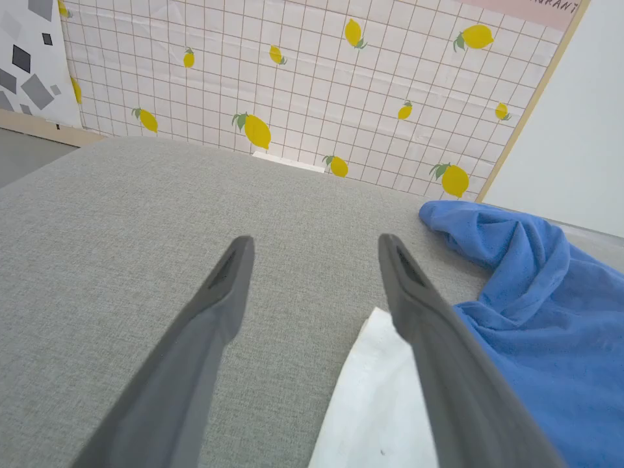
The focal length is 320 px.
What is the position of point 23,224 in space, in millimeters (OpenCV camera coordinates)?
(-235, -7, 244)

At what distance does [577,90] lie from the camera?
0.874 meters

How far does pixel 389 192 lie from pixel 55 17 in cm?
100.2

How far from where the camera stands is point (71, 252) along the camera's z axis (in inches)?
8.93

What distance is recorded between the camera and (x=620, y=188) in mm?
1022

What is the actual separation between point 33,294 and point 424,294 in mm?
239

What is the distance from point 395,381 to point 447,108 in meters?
0.779

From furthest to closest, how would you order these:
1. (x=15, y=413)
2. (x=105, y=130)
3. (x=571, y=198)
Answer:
(x=571, y=198) > (x=105, y=130) > (x=15, y=413)

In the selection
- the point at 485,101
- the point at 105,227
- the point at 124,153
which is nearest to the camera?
the point at 105,227

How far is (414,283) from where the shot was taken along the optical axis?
0.270ft

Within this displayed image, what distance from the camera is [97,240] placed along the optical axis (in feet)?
0.786

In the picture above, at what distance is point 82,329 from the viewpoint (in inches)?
7.18

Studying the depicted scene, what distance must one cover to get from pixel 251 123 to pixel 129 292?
2.469 ft

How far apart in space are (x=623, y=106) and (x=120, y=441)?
131.6cm

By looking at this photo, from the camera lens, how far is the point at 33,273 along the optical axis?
0.679ft

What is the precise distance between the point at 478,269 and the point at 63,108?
118.8 cm

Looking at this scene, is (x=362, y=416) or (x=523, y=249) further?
(x=523, y=249)

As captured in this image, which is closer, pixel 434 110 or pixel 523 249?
pixel 523 249

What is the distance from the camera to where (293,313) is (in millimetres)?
217

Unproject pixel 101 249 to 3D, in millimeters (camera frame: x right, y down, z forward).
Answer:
(-159, 12, 233)

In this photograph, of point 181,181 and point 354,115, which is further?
point 354,115

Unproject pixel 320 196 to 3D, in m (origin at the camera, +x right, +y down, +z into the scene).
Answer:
(0.010, -0.043, 0.355)

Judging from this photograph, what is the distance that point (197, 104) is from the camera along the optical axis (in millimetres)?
860
